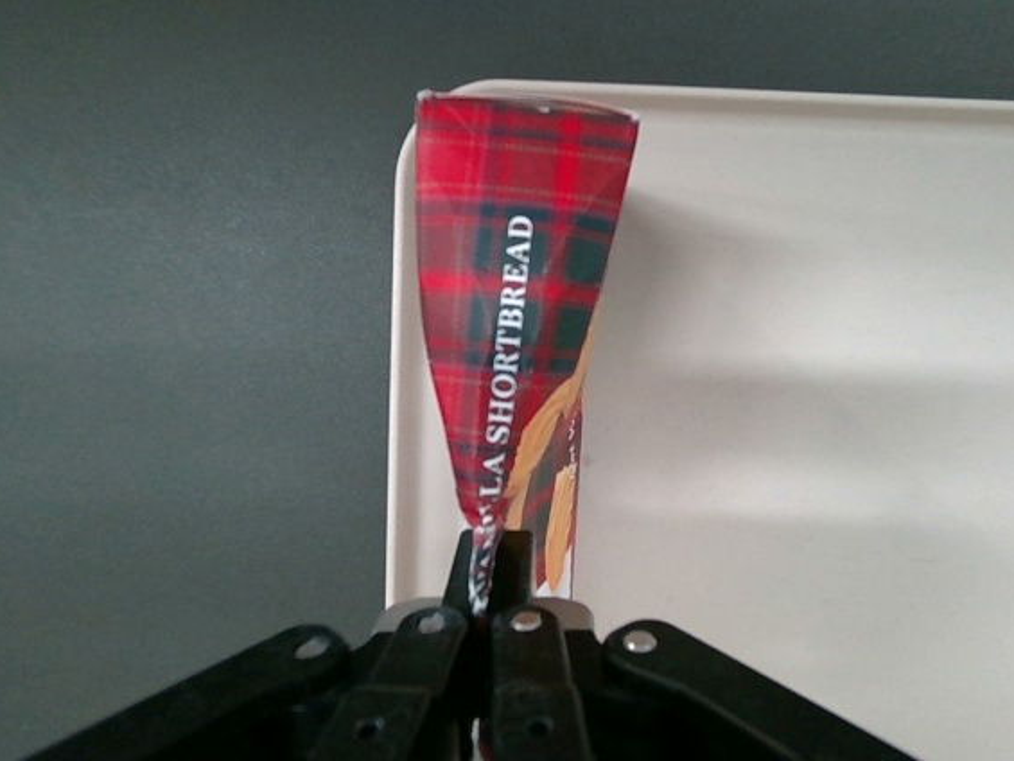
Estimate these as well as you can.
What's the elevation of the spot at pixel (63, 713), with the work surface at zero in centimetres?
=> 0.0 centimetres
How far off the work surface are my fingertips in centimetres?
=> 8.6 centimetres
